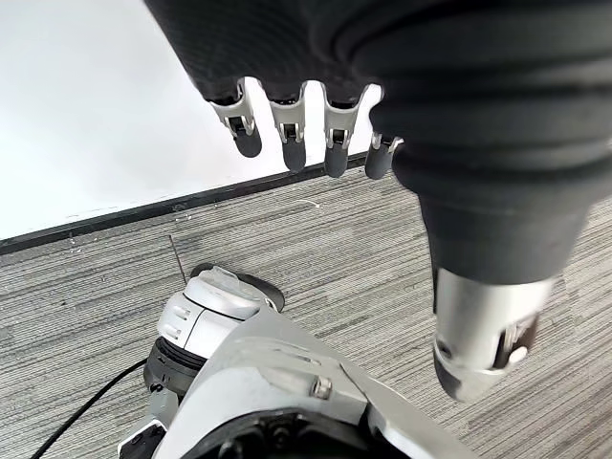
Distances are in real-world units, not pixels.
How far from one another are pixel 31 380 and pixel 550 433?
1.191 m

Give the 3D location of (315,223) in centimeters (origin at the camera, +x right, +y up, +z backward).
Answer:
(0.3, 5.1, -63.1)

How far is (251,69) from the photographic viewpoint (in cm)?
7.4

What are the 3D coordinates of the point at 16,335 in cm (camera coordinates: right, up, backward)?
(-52.0, -15.4, -51.1)

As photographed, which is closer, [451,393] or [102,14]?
[451,393]

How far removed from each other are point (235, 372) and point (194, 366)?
193 millimetres

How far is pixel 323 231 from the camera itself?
2.087ft

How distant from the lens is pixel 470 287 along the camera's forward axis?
0.061 meters

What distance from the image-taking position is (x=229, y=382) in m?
0.093

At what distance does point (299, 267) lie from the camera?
0.621m

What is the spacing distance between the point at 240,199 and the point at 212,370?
20.51 inches

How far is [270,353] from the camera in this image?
0.104 metres

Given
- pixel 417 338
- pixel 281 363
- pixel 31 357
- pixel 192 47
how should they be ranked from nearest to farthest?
pixel 192 47 < pixel 281 363 < pixel 31 357 < pixel 417 338

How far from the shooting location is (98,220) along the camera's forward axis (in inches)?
19.96

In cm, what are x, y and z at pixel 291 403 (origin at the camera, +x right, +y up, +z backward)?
(-0.6, -4.4, -8.4)

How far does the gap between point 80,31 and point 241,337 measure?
1.323 feet

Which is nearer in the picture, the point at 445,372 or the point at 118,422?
the point at 445,372

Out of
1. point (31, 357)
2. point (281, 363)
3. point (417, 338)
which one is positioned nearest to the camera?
point (281, 363)

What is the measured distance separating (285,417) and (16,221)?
22.47 inches

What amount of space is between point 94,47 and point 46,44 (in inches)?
1.81

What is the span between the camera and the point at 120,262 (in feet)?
1.798

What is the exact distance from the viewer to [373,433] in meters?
0.081
